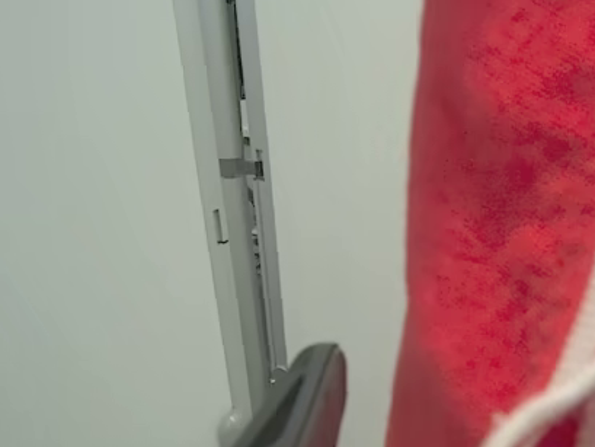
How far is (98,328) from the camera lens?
66.0cm

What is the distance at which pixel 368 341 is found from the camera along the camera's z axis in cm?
80.5

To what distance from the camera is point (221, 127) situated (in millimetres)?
818

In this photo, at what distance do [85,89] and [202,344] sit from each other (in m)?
0.266

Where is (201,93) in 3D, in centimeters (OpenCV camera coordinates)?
(-8.4, -11.8, 71.7)

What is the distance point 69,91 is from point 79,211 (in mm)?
95

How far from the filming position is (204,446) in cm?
76.3

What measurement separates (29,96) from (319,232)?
323mm

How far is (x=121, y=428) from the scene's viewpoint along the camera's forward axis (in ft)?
2.260

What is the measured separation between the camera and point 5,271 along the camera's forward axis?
595 mm

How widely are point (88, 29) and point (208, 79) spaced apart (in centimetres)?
19.0

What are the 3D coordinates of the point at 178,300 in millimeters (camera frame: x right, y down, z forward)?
(-110, 76, 722)

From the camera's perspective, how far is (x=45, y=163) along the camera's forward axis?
61.1 cm

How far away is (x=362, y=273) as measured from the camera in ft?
2.582

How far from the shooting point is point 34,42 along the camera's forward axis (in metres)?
0.593

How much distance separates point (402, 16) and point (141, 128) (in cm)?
25.2

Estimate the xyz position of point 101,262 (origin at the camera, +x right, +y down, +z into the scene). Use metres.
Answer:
(-0.162, 0.036, 0.656)
